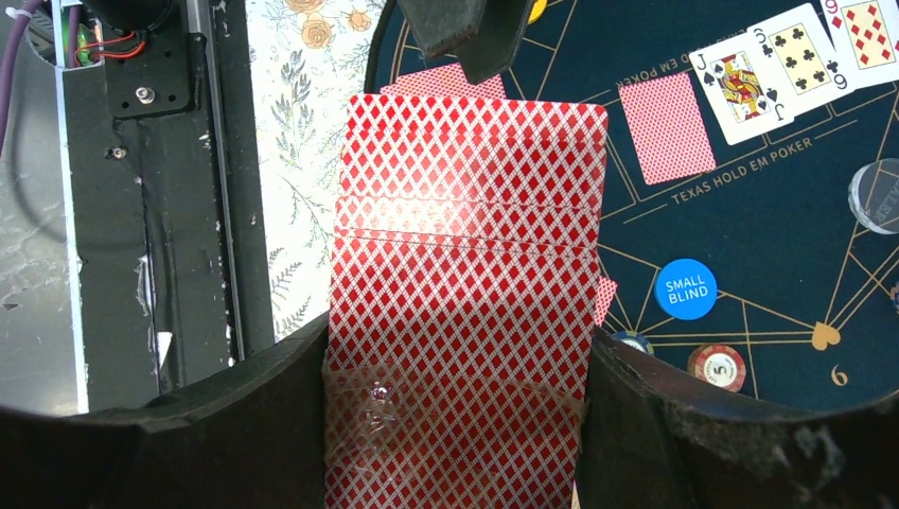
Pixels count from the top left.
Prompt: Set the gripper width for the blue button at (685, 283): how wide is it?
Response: 2 in.

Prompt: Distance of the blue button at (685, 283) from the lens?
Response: 15 in.

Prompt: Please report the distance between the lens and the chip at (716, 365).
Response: 14 in.

